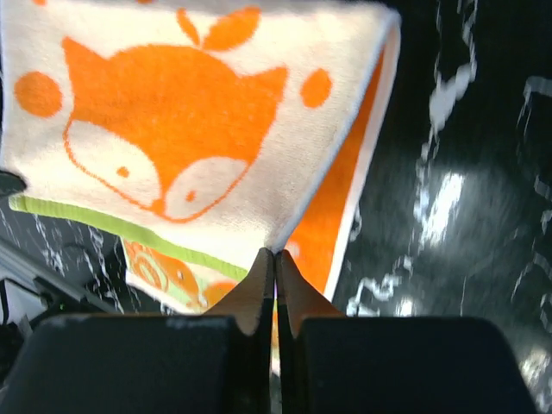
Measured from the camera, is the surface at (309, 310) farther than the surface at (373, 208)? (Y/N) N
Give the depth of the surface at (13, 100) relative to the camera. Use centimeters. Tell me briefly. About 22.0 cm.
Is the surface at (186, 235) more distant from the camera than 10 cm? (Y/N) Y
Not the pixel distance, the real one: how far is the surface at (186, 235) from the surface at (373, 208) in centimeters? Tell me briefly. approx 11.8 cm
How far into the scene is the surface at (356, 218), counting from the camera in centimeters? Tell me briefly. Maybe 21.2 cm.
